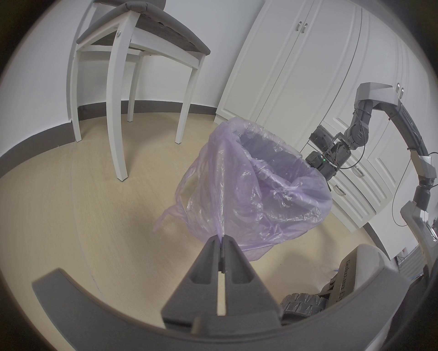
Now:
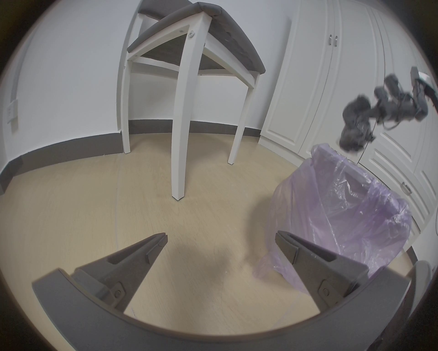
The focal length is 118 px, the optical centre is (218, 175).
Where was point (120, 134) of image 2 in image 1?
[70, 123]
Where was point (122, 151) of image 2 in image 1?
[74, 140]
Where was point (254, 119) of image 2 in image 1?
[212, 97]
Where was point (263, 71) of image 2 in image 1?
[208, 52]
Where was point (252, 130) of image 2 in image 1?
[209, 108]
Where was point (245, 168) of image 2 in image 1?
[191, 147]
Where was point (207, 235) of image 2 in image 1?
[145, 209]
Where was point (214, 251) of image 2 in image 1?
[151, 221]
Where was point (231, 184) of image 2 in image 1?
[174, 162]
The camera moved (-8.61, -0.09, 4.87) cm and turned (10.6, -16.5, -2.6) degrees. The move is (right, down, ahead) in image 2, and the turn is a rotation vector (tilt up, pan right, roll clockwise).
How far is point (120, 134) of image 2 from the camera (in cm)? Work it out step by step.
Match in image 1: (70, 123)
Lens distortion: too large to triangulate
Depth by eye: about 39.2 cm
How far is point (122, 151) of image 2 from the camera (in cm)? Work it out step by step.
Match in image 1: (74, 140)
Lens distortion: too large to triangulate
Depth by eye: about 43.5 cm
